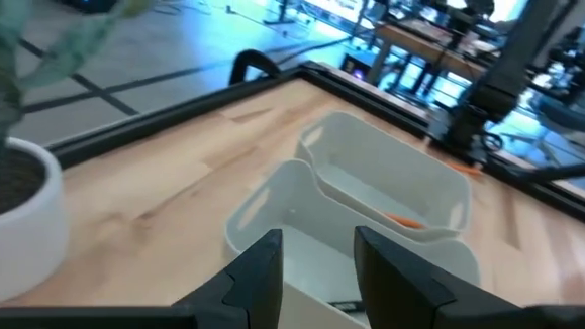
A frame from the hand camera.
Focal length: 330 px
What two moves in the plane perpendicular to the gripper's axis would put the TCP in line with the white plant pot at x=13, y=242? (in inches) Shift 7.1 inches to the left and 1.8 inches down.
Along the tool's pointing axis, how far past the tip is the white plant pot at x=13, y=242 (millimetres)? About 78 millimetres.
